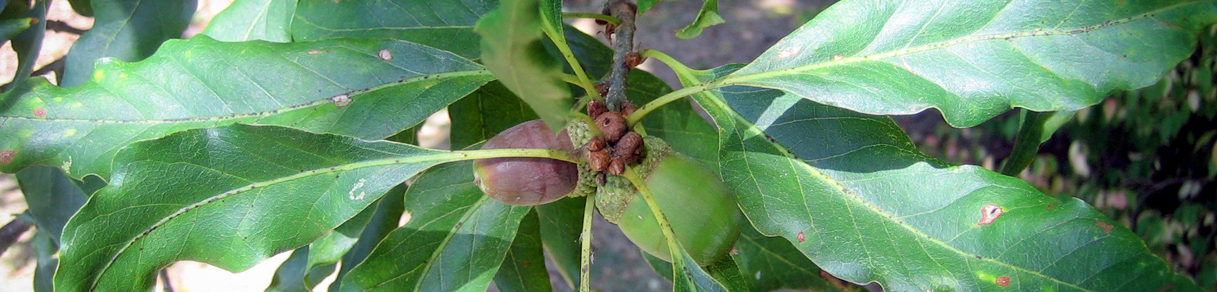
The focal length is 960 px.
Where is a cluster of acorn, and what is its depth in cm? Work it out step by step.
Location: (614, 191)
Opposite edges: (485, 142), (741, 220)
Span in pixels = √((741 − 485)² + (220 − 142)²) = 268 px
Physical span ≈ 4.9 cm
Distance = focal length × physical span / span in pixels = 960 × 4.9 / 268 = 17.6 cm
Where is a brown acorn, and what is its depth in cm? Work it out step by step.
Location: (526, 168)
Opposite edges: (473, 174), (575, 164)
Span in pixels = √((575 − 473)² + (174 − 164)²) = 102 px
Physical span ≈ 1.9 cm
Distance = focal length × physical span / span in pixels = 960 × 1.9 / 102 = 17.9 cm
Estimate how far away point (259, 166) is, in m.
0.165
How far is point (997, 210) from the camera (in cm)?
15.7
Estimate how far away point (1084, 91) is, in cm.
14.6
